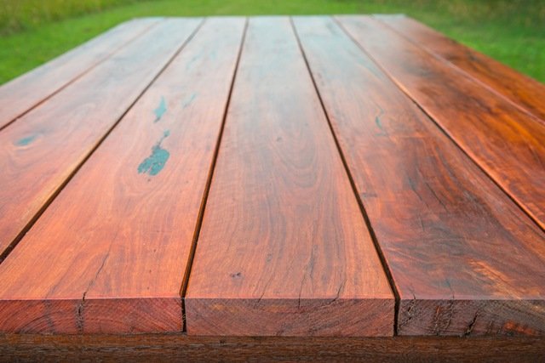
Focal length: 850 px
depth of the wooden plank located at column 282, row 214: 41.3 inches.
